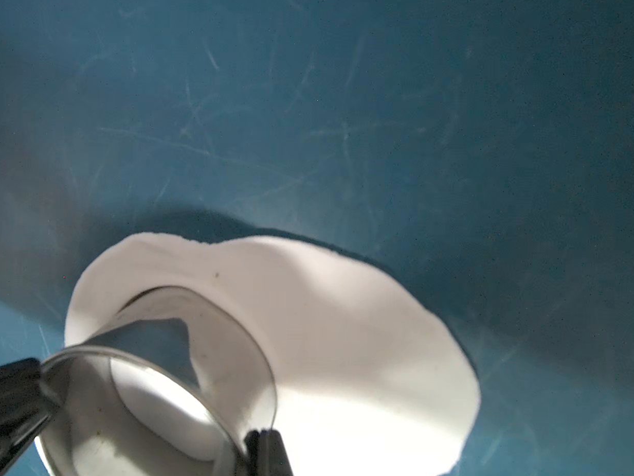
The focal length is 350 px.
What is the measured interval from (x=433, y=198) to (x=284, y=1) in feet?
0.178

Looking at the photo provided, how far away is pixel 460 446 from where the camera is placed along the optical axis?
105 millimetres

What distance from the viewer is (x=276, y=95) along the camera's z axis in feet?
0.280

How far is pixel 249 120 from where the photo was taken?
0.088 metres

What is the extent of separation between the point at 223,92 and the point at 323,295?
56 millimetres

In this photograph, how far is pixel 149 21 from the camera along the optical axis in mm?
84

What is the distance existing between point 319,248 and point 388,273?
0.019m

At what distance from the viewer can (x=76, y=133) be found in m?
0.095

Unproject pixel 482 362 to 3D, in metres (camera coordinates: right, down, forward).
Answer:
(0.041, 0.030, 0.097)

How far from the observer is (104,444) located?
0.103 m

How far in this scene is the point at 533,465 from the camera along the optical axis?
0.104 meters

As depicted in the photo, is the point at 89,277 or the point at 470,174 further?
the point at 89,277

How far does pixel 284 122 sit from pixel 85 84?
0.197 feet

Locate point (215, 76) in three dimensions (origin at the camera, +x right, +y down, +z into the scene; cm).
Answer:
(-2.6, -3.8, 8.6)

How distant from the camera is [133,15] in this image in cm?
8.4

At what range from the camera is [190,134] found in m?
0.090

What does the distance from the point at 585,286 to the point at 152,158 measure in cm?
11.1

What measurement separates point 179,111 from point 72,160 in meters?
0.041

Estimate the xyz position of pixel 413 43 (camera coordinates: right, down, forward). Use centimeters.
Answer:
(1.9, -3.8, 8.0)

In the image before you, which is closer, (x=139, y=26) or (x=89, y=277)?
(x=139, y=26)

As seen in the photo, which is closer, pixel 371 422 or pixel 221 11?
pixel 221 11
